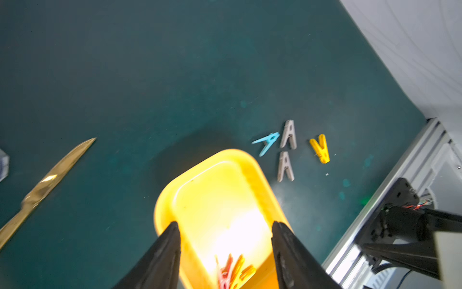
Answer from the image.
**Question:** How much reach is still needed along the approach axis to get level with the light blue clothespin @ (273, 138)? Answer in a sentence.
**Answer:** The forward distance from the fingertips along the gripper's pointing direction to the light blue clothespin @ (273, 138) is 23.1 cm.

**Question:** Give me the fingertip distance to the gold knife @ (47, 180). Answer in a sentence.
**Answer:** The distance from the fingertips to the gold knife @ (47, 180) is 31.0 cm.

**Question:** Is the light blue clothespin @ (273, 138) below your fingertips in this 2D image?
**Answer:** No.

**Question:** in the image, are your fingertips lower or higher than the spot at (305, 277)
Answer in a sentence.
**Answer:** In the image, the fingertips appear higher than the spot at (305, 277).

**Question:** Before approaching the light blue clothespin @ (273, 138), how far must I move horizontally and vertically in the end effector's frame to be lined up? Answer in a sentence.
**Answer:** Aligning the claw with the light blue clothespin @ (273, 138) in the gripper frame takes 8.9 cm to the right and 5.3 cm down.

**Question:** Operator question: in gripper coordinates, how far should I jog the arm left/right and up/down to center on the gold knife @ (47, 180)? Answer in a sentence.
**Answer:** Aligning the claw with the gold knife @ (47, 180) in the gripper's frame takes 27.3 cm to the left and 7.0 cm down.

